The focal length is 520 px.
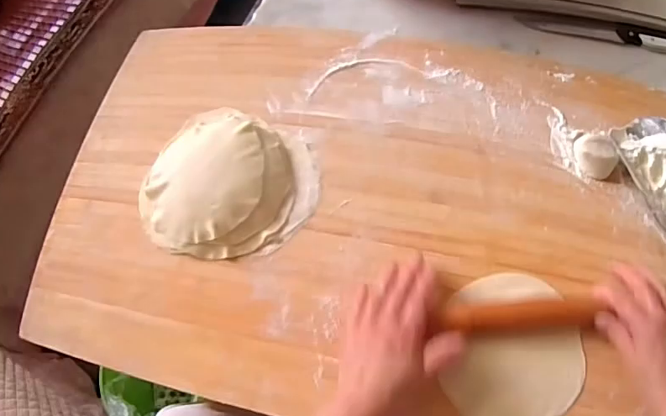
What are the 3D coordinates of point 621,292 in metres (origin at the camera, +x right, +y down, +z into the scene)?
(0.282, 0.074, 0.447)

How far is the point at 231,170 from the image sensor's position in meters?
0.588

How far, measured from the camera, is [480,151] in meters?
0.581

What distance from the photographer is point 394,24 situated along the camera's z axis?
715 mm

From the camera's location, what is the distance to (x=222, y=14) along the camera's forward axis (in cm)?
121.7

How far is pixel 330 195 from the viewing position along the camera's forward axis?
59.1 centimetres

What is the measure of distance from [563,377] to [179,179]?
0.477 meters

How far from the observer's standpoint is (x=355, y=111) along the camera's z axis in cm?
63.2

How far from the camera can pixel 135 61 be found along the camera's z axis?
29.60 inches

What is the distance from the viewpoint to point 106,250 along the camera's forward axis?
627mm

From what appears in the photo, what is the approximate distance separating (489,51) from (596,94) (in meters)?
0.152

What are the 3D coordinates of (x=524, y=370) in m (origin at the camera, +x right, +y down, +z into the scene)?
(0.188, 0.157, 0.465)

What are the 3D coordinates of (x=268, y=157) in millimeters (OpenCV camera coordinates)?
(-76, -60, 602)

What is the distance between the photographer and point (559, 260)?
506 millimetres
